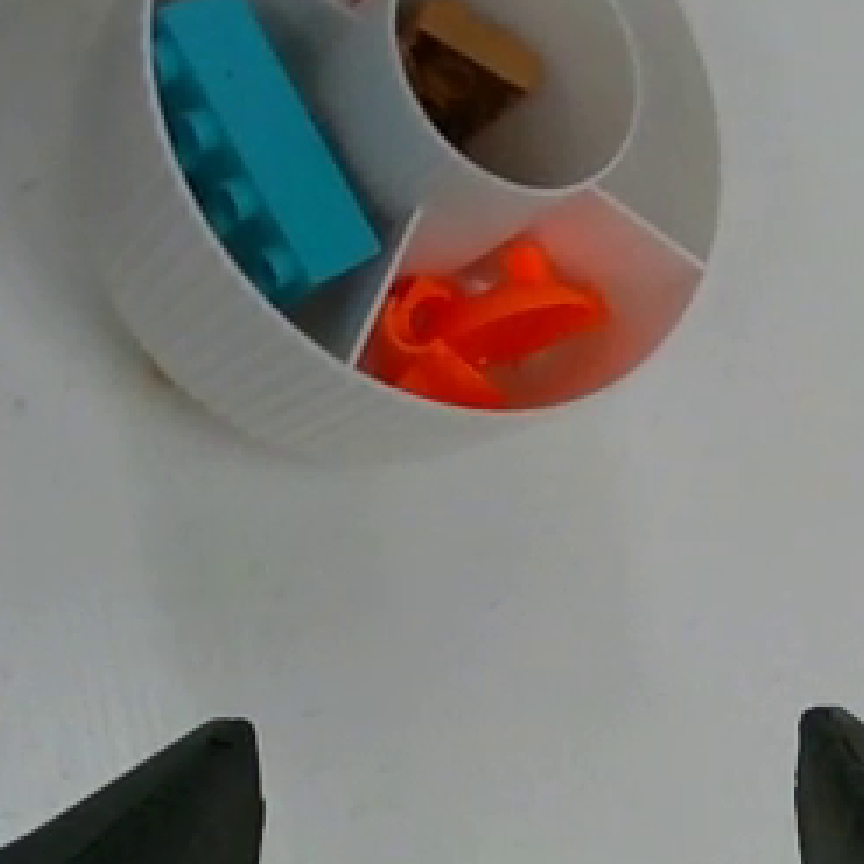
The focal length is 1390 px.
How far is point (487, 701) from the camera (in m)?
0.408
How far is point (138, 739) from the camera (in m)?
0.353
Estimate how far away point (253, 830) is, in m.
0.146
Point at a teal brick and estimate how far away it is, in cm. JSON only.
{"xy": [264, 145], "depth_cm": 29.0}
